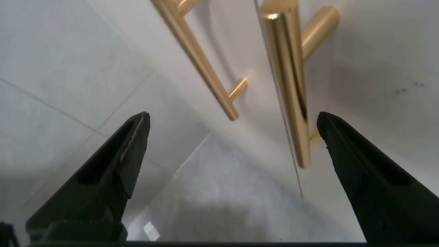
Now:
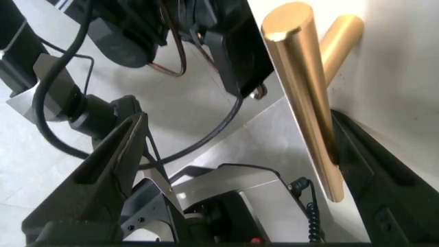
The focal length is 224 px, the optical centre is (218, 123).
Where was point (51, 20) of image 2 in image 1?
out of view
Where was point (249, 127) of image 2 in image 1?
[179, 177]
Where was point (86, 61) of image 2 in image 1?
out of view
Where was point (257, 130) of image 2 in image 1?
[187, 179]
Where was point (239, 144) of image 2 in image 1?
[172, 195]
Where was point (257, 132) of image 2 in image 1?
[187, 181]
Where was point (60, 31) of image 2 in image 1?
out of view
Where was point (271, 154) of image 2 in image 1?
[203, 203]
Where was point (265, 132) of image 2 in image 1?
[195, 180]
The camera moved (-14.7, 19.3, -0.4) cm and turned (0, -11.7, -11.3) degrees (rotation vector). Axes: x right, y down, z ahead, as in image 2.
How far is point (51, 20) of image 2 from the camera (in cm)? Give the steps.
Same point in image 1: out of view, so can't triangulate
Depth ≈ 51.5 cm
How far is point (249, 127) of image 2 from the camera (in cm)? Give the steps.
Same point in image 1: (179, 177)
Lens distortion: small
Without the rotation = (179, 177) rotated by (0, 11.7, 11.3) degrees = (215, 172)
Shift in y = 172 - 127 = 45 px
Pixels from centre = 172 - 123 = 49 px
Depth = (focal length × move down - pixels from centre × move ahead) / shift = (224 × 19.3 - 49 × (-0.4)) / 45 = (4323.2 - (-19.6)) / 45 = 4342.8 / 45 = 96.5 cm
